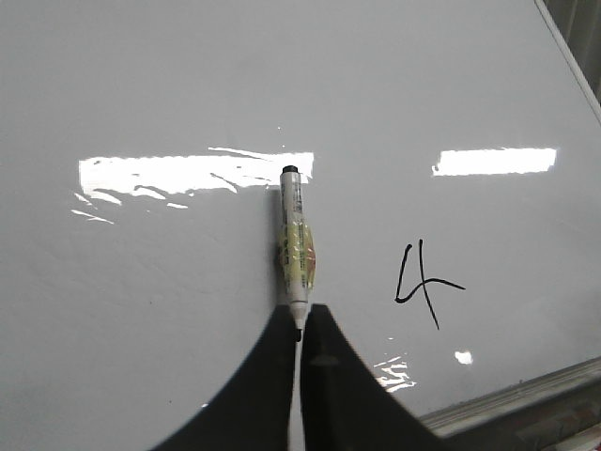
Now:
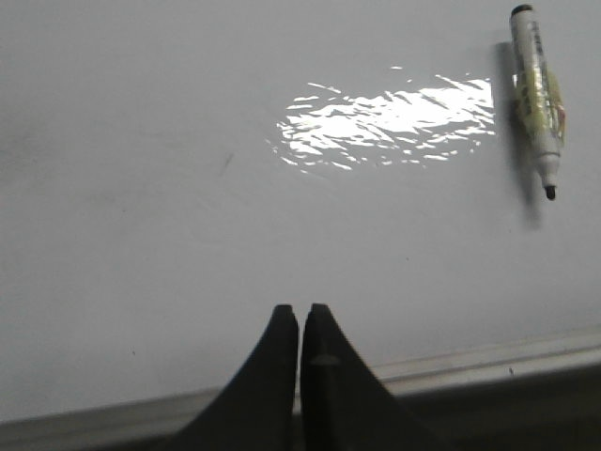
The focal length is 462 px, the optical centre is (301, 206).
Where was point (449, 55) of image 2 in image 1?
[229, 196]
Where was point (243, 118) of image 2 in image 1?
[3, 245]
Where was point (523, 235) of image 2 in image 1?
hidden
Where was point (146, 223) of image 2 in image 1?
out of view
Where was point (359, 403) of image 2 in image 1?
on the gripper
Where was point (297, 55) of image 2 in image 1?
[77, 179]
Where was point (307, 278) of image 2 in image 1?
[58, 433]
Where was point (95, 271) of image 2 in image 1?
out of view
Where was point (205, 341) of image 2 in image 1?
out of view
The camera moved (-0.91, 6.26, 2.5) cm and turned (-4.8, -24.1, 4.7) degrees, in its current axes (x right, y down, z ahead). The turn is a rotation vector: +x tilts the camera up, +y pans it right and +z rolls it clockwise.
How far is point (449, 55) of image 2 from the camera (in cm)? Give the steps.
In image 1: (229, 196)
Lens distortion: small
Corrected for the turn = (229, 196) rotated by (4.8, 24.1, -4.7) degrees = (425, 154)
Parallax in y = 154 - 55 = 99 px
Pixels from centre = 154 - 206 = -52 px
Depth = (focal length · move down - pixels from centre · move ahead) / parallax = (462 · 6.26 - (-52) · 2.5) / 99 = (2892.12 - (-130)) / 99 = 3022.12 / 99 = 30.5 cm
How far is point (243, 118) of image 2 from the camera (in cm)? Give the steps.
In image 1: (3, 245)
Lens distortion: small
Corrected for the turn = (3, 245) rotated by (4.8, 24.1, -4.7) degrees = (233, 216)
Parallax in y = 216 - 118 = 98 px
Pixels from centre = 216 - 206 = 10 px
Depth = (focal length · move down - pixels from centre · move ahead) / parallax = (462 · 6.26 - 10 · 2.5) / 98 = (2892.12 - 25) / 98 = 2867.12 / 98 = 29.3 cm
